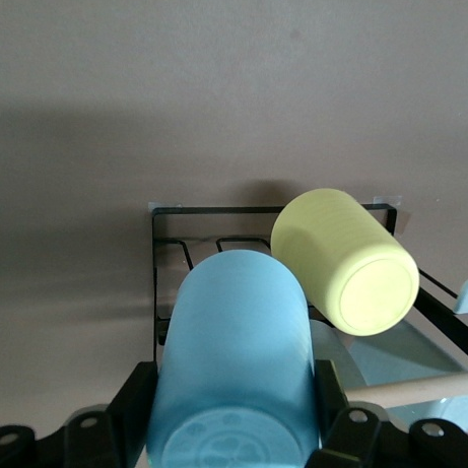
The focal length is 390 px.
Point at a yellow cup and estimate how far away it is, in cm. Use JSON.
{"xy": [351, 267], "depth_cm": 21.3}
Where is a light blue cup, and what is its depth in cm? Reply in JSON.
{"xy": [234, 406], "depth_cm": 11.4}
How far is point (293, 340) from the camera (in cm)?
14.7
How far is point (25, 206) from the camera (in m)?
0.31
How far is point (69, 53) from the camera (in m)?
0.28
